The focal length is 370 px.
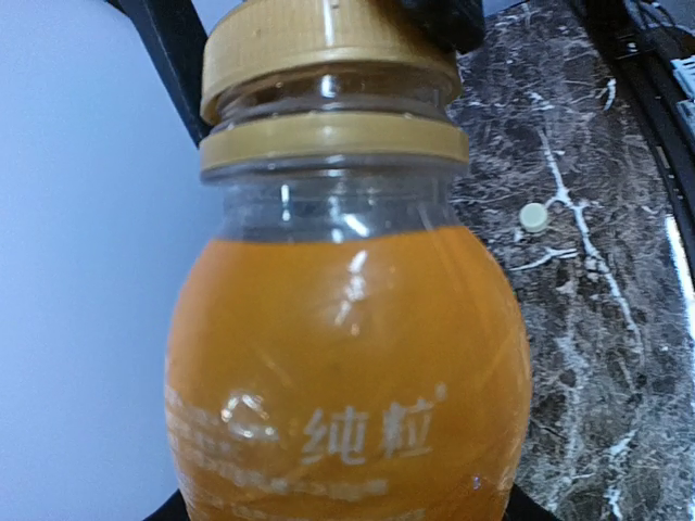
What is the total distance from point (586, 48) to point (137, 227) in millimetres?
777

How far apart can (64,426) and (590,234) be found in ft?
2.422

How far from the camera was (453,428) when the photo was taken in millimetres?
51

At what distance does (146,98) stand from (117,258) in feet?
1.136

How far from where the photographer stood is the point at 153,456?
0.531m

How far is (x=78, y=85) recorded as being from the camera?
1.754 ft

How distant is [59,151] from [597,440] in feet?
2.695

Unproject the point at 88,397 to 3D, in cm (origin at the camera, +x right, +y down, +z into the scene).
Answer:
(-39.9, 21.7, 47.5)

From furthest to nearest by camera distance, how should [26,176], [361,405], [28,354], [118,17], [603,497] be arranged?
1. [118,17]
2. [26,176]
3. [28,354]
4. [603,497]
5. [361,405]

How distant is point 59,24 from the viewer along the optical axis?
495 millimetres

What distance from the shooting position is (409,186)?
57mm

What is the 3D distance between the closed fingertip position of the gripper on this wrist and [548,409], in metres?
0.266

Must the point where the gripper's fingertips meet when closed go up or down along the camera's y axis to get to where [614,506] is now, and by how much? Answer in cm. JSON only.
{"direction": "down", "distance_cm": 14.3}

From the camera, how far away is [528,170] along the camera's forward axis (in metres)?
0.379

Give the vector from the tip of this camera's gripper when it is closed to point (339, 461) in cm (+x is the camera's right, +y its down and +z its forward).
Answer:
(-0.2, -2.6, -4.5)

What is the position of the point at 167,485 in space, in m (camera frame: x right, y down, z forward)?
(-0.303, 0.398, 0.532)

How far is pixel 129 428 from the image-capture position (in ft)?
1.689

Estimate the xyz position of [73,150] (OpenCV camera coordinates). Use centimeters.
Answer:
(-46.8, -19.7, 52.2)

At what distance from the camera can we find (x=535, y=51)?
43.3 cm

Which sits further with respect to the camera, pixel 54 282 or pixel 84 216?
pixel 84 216

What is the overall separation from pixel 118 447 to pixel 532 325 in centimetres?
62.4

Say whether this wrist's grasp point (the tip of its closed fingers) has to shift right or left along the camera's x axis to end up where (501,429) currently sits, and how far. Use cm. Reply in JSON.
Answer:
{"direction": "right", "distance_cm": 2.5}

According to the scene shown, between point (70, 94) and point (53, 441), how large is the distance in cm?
60.1

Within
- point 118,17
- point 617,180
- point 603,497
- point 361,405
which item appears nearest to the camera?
point 361,405

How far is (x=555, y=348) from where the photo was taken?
29.1 cm

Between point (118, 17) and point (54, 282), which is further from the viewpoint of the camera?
point (118, 17)

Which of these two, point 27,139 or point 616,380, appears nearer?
point 616,380
